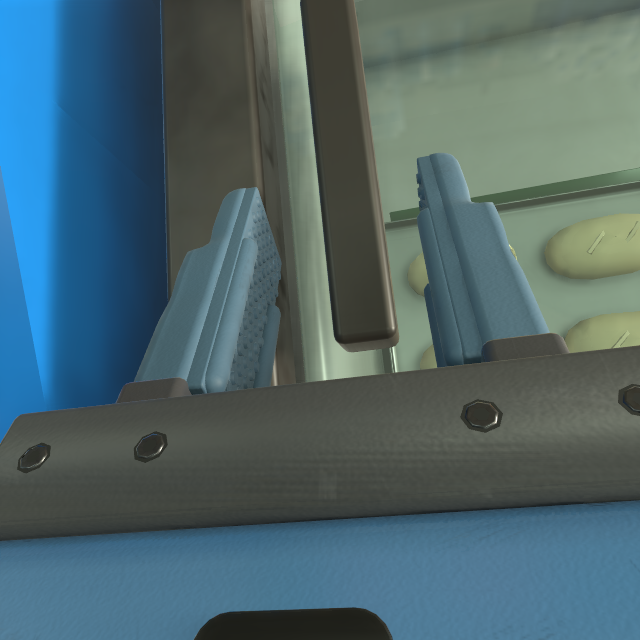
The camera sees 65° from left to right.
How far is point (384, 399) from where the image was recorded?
0.215ft

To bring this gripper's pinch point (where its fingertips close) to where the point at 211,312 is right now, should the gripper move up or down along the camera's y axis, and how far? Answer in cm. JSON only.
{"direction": "down", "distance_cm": 3.0}

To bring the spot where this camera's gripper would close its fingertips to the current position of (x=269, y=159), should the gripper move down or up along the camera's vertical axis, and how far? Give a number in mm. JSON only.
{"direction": "up", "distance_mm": 41}

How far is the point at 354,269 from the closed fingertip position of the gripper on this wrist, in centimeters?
4.3

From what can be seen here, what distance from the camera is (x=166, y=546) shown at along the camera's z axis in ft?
0.186

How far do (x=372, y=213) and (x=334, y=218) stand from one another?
0.049ft

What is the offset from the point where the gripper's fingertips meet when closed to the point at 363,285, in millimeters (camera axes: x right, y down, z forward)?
(9, 18, 39)

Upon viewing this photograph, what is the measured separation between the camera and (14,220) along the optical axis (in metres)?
0.213

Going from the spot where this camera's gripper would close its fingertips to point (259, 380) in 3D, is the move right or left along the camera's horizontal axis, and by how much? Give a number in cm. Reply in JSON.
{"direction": "left", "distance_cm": 2.1}

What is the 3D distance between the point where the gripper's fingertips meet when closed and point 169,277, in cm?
9.2

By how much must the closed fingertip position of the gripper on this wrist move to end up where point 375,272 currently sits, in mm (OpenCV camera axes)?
(14, 14, 39)

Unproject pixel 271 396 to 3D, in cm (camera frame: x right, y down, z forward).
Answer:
(-0.7, 1.1, 7.0)

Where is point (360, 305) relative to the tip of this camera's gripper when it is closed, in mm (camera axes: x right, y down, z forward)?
(8, 26, 38)

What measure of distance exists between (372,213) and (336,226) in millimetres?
15

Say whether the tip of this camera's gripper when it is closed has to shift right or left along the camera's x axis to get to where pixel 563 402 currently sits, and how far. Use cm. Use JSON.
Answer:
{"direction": "right", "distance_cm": 2.2}

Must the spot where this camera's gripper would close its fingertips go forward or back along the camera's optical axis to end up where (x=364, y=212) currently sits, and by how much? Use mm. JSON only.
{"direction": "forward", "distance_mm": 45}

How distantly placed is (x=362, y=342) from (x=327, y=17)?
14.2cm

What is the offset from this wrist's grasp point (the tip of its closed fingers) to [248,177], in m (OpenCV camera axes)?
(-0.037, -0.028, 0.061)

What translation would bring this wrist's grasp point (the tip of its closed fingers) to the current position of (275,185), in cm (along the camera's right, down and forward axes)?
(-2.8, -3.1, 8.3)

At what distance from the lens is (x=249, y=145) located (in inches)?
8.42
